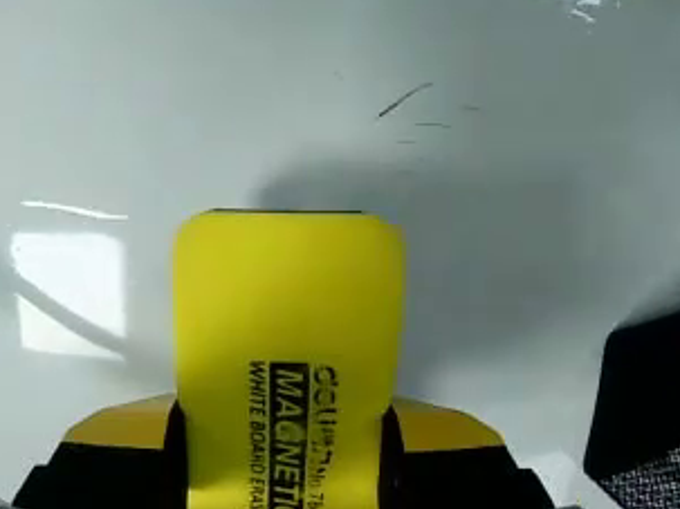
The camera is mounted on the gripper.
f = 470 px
Q1. From where this photo was taken, how far away is the surface at (429,418)? A rough figure will do.
A1. 4 inches

Q2. How long would a straight line from the faint thin dark trace at (405,97) to the eraser at (288,393) be? A rough figure will do.
A2. 4 inches

Q3. Estimate the camera's range to the faint thin dark trace at (405,97). A rough figure will do.
A3. 6 inches

